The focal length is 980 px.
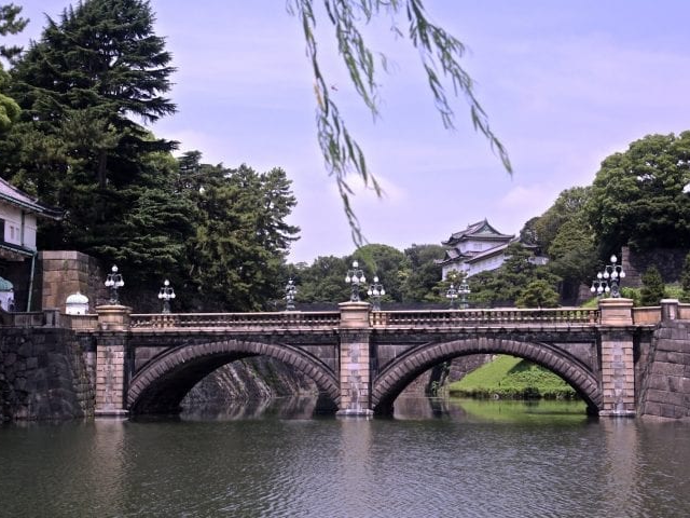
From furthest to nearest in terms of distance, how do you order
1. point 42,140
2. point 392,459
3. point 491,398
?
point 491,398 → point 42,140 → point 392,459

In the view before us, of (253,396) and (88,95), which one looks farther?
(253,396)

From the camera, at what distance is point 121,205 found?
53421mm

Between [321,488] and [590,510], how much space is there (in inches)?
256

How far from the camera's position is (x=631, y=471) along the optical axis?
84.9ft

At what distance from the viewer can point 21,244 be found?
159ft

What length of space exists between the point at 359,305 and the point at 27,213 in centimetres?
1794

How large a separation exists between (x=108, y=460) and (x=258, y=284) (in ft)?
121

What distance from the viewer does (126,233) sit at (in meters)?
53.1

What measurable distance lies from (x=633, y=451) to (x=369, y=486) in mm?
9784

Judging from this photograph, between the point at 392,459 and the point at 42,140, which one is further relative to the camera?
the point at 42,140

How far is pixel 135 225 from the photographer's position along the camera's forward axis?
174 ft

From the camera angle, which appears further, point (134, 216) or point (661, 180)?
point (661, 180)

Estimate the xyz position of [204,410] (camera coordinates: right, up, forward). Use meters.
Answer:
(-7.80, -8.40, 54.32)

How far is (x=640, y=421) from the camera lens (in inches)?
1527

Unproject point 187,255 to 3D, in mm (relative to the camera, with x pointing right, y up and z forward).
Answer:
(-9514, 227, 59001)

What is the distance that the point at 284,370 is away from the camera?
76.9m

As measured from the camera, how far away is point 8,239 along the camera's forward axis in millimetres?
47268

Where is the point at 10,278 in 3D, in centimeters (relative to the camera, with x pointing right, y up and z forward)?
(-1677, -100, 4902)

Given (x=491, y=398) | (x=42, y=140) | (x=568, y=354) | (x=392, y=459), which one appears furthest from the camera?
(x=491, y=398)

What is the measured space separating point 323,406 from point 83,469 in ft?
118

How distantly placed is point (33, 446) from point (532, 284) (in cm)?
4349

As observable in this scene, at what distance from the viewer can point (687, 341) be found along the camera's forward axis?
127ft
